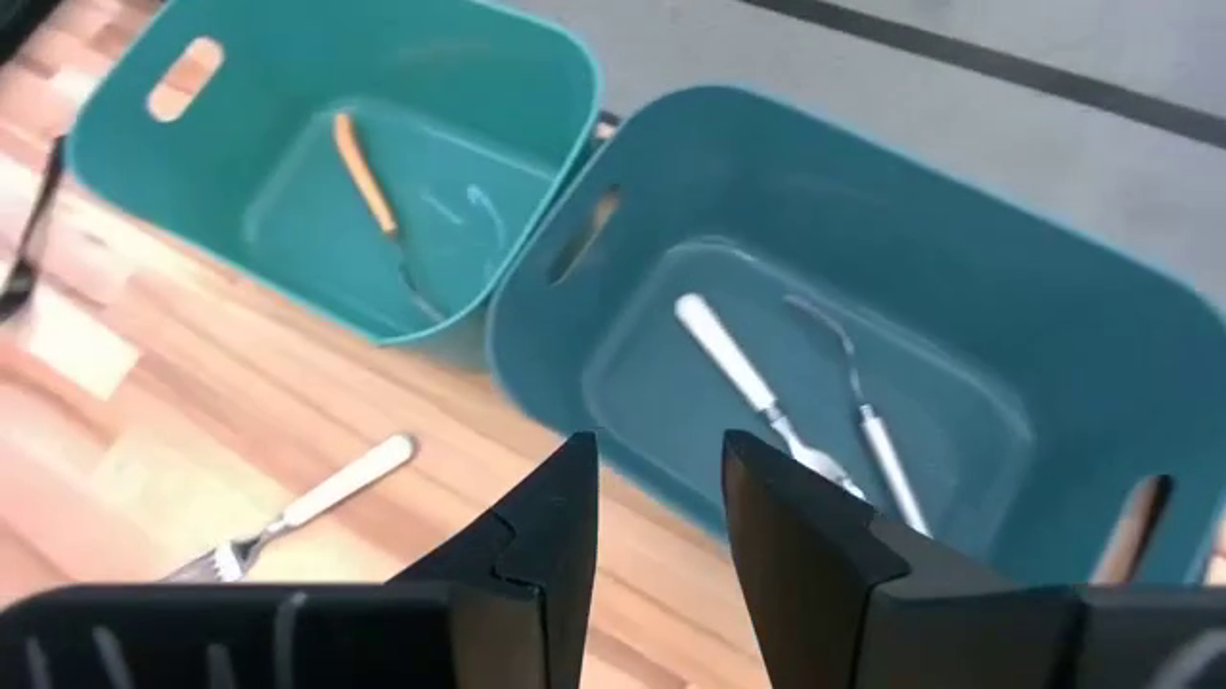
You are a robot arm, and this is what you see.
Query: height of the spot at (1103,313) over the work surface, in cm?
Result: About 9.1 cm.
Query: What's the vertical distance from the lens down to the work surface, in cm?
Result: About 36.4 cm.
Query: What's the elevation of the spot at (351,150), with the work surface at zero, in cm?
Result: About 1.7 cm.
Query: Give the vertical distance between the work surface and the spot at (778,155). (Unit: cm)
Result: About 9.2 cm.
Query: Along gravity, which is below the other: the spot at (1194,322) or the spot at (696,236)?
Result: The spot at (696,236).
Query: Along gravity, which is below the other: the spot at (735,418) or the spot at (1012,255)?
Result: The spot at (735,418).
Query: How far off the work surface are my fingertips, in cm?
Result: About 25.5 cm.
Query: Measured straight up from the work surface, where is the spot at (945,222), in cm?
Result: About 9.6 cm.
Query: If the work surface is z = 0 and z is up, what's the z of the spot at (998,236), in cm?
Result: About 10.2 cm.
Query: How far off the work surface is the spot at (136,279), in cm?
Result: About 0.0 cm.
